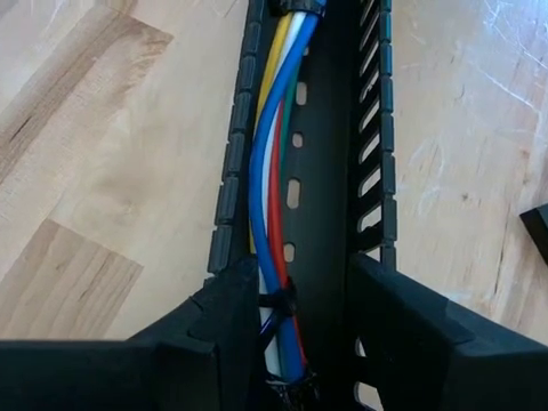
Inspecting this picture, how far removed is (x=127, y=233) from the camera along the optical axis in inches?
5.19

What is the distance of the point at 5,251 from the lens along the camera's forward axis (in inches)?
4.85

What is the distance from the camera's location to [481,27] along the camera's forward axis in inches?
7.68

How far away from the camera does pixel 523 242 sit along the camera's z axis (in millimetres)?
156

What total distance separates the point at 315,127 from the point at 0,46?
0.14 meters

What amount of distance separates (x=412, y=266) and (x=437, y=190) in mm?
37

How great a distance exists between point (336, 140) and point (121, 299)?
0.10 metres

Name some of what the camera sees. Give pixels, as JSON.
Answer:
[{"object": "cables", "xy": [275, 171]}]

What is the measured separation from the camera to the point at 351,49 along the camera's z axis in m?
0.16

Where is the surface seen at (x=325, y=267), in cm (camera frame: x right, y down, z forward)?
(1.9, 2.2, 13.4)

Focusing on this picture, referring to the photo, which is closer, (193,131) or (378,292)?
(378,292)

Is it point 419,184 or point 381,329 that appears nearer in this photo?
point 381,329

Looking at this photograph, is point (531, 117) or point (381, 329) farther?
point (531, 117)

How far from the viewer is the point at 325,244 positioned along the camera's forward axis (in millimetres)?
136

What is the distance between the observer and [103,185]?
13.7cm

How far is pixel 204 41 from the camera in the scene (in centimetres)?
16.7

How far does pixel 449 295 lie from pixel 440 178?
4.9 cm

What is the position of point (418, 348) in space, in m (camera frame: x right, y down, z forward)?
(0.026, 0.026, 0.068)
